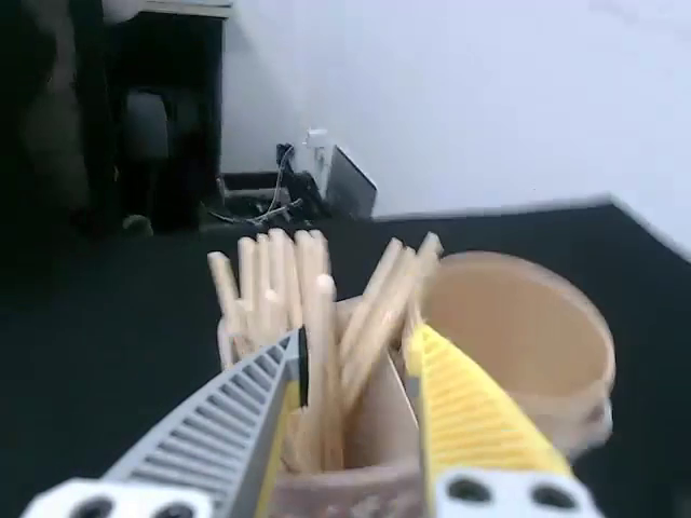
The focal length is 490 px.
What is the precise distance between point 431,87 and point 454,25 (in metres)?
0.13

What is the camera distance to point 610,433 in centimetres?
39.5

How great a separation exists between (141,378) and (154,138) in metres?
0.58

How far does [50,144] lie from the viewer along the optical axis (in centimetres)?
58.0

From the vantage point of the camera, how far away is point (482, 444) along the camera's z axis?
0.09 m

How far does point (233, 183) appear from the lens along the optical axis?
1.75 m

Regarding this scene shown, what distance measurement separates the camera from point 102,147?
2.119 ft

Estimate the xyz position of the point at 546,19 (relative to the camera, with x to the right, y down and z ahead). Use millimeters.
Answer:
(325, -355, 752)

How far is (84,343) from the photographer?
14.70 inches

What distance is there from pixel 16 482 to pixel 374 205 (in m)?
1.11

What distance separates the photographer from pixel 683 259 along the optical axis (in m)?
0.64

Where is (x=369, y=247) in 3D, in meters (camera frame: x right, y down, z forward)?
(0.039, -0.005, 0.535)

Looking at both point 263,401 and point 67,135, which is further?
point 67,135

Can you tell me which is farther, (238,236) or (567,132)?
(567,132)

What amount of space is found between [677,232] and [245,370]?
71.2 cm

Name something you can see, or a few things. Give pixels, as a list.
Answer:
- cup (518, 325)
- chopsticks (324, 325)

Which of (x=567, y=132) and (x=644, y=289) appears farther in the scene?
(x=567, y=132)

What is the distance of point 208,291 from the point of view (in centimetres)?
44.0
